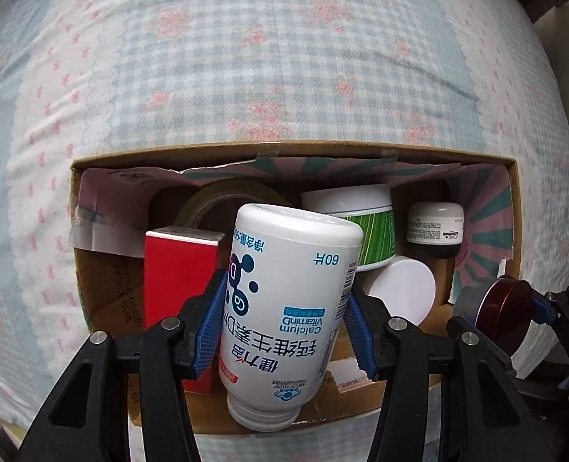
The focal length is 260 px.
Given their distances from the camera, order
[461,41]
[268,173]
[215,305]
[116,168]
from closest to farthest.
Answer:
[215,305] < [116,168] < [268,173] < [461,41]

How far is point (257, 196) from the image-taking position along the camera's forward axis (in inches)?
6.72

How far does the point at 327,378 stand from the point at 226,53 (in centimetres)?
28.8

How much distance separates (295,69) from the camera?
0.201 m

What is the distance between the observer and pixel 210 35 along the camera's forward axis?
18.6cm

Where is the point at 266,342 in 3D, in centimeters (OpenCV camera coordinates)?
(-0.6, 3.9, 8.4)

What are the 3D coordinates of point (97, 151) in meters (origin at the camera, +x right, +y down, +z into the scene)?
(-0.174, -0.069, 0.182)

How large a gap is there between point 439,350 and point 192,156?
0.131m

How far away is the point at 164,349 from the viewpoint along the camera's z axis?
6.6cm

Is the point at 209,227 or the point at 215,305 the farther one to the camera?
the point at 209,227

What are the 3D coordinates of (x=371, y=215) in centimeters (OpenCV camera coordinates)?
(5.5, -1.0, 15.6)

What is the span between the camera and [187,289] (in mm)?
128

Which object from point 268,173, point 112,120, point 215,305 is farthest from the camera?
point 112,120

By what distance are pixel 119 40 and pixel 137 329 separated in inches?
11.00

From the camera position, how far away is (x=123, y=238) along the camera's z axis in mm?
147

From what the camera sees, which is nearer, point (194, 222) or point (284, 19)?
point (194, 222)

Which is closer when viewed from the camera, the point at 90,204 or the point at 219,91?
the point at 90,204

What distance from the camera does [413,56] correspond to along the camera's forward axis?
0.213 m

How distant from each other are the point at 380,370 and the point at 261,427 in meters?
0.074

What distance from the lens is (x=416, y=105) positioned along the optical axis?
22.2cm

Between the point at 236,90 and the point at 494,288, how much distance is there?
0.810 ft

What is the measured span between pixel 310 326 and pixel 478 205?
0.692 ft

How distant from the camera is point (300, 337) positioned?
8.3 centimetres
